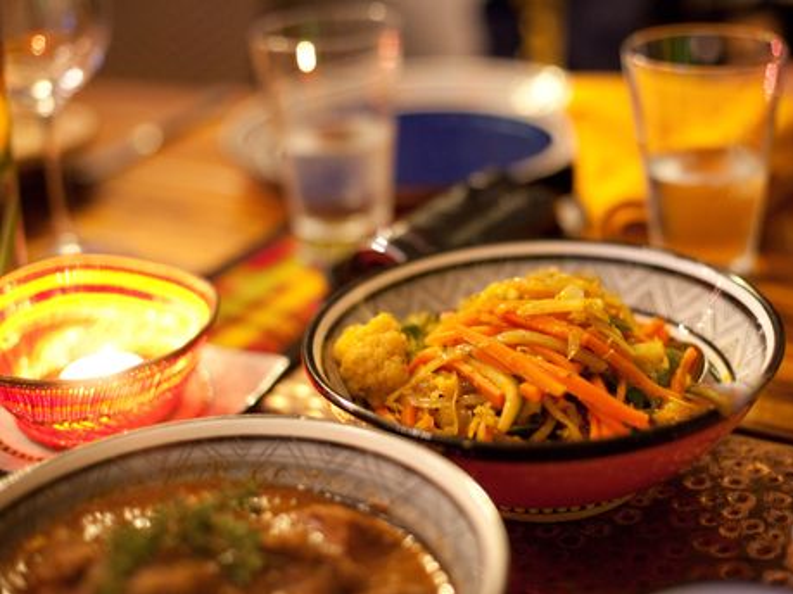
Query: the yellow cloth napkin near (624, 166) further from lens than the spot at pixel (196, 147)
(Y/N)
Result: N
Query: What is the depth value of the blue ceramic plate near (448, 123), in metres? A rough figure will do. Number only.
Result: 1.03
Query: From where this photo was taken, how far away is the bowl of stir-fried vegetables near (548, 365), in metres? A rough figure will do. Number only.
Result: 0.66
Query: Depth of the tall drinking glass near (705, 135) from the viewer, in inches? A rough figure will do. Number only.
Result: 34
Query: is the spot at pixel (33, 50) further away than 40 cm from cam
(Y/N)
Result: Y
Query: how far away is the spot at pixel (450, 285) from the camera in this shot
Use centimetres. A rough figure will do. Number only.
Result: 76
